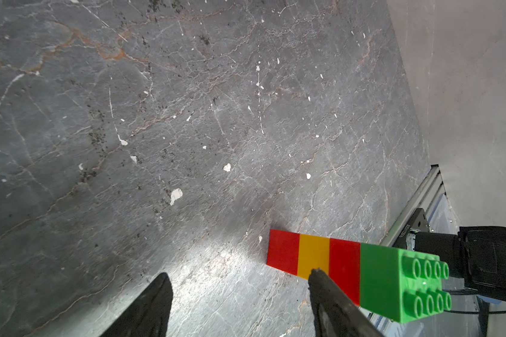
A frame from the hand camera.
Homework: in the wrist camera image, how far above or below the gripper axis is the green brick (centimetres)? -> Down by 0.6 centimeters.
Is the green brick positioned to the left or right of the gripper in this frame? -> Right.
